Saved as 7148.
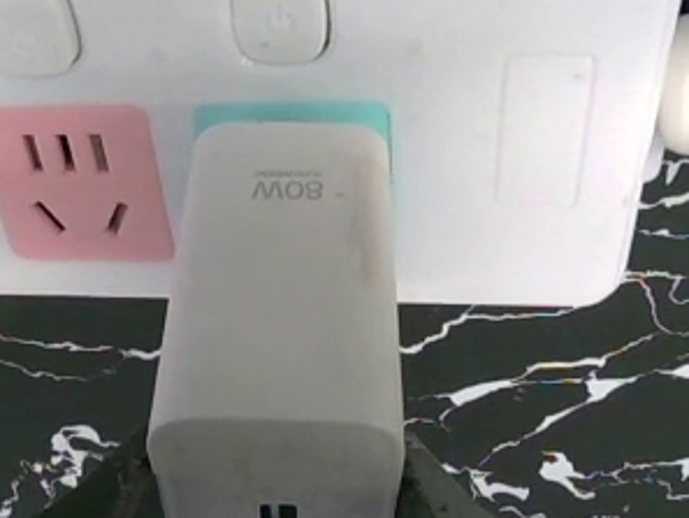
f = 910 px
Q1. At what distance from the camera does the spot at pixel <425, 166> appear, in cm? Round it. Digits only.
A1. 16

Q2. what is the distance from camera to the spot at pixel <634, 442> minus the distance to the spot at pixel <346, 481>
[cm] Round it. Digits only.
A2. 13

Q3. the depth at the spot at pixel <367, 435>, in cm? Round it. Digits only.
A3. 11

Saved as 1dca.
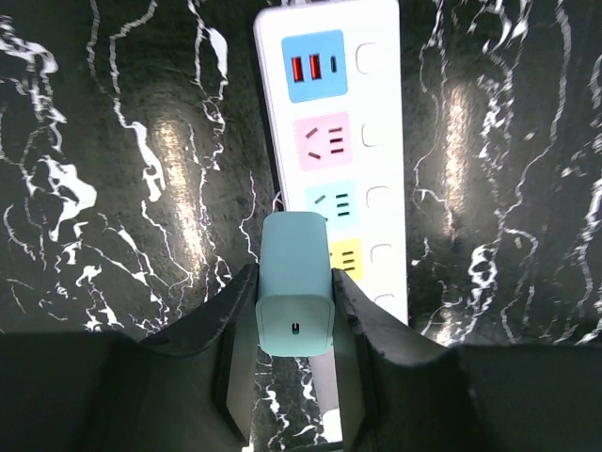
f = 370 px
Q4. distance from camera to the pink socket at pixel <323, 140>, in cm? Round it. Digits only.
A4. 22

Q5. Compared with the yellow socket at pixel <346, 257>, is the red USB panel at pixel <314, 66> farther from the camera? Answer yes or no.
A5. no

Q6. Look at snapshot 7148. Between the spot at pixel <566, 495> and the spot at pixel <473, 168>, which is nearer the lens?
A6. spot at pixel <473, 168>

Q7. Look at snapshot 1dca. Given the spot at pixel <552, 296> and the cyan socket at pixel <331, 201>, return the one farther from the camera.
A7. spot at pixel <552, 296>

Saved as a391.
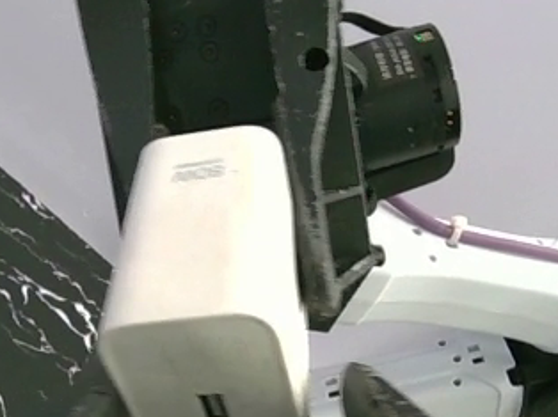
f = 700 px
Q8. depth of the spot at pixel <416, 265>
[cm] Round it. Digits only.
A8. 38

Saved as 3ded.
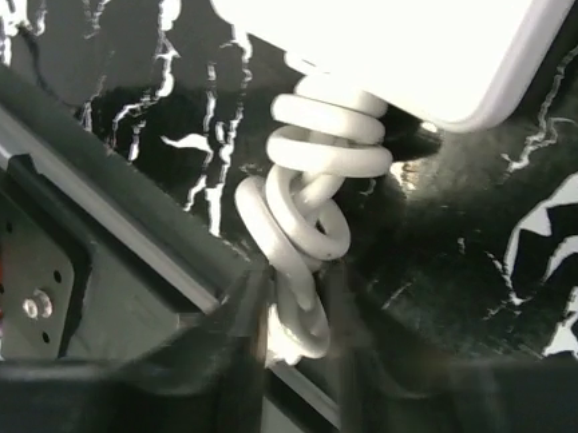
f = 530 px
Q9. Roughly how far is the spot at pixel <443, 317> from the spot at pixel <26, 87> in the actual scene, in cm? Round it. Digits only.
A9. 21

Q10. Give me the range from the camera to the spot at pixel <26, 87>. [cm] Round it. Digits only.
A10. 24

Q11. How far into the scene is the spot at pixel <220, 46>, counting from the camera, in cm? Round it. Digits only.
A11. 17

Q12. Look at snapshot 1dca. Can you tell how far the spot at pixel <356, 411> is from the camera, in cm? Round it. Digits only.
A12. 9

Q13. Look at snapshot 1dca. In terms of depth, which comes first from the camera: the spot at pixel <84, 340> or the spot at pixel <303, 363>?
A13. spot at pixel <84, 340>

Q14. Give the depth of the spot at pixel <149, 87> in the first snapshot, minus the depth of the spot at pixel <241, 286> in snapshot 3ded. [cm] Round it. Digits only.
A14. 3

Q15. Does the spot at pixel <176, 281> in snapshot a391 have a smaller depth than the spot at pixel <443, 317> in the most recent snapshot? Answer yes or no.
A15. yes

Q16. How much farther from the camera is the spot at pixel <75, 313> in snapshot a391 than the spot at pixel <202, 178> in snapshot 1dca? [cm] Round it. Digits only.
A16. 41

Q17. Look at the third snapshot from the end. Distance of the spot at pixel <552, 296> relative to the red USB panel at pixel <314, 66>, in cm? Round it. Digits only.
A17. 30

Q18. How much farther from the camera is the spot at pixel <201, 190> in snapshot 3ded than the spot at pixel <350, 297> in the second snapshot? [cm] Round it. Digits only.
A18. 8

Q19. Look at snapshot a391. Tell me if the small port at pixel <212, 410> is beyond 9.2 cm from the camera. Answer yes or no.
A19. yes

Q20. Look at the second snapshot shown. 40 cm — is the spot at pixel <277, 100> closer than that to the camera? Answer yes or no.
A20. yes

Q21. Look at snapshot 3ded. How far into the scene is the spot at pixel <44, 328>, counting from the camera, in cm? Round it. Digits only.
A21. 26

